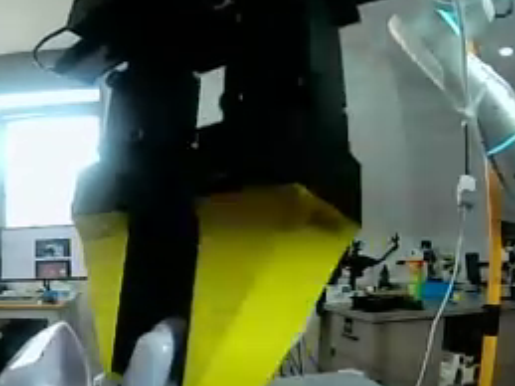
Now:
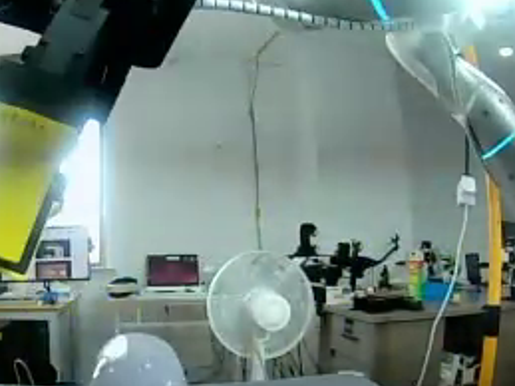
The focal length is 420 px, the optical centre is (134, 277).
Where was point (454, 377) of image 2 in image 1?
[453, 376]
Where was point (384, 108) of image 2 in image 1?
[384, 107]
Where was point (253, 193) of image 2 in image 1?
hidden
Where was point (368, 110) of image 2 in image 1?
[368, 109]
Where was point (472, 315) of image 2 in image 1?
[471, 314]
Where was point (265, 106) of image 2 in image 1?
hidden
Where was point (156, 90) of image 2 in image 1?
hidden
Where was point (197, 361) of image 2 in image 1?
hidden
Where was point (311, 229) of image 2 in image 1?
hidden
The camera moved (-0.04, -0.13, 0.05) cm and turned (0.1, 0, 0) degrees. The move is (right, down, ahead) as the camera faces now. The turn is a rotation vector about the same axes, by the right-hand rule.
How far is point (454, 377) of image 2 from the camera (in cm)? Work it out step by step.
In image 1: (453, 376)
Lens distortion: too large to triangulate
Depth ~ 127.6 cm
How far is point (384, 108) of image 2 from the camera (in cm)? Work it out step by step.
In image 1: (384, 107)
Lens distortion: too large to triangulate
Depth ~ 263.5 cm
